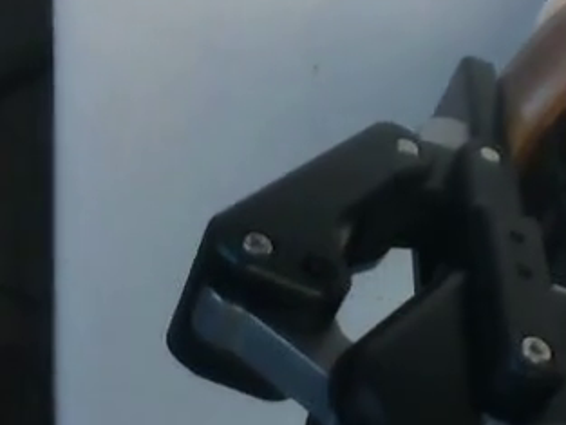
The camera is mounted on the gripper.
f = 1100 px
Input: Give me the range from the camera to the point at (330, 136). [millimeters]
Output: 410 mm
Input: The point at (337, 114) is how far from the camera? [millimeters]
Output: 406 mm
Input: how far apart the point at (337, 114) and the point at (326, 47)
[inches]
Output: 1.0 in
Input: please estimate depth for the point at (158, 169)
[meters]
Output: 0.435 m
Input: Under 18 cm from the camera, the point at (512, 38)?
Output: No
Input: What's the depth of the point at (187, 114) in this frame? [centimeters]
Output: 42.3 cm
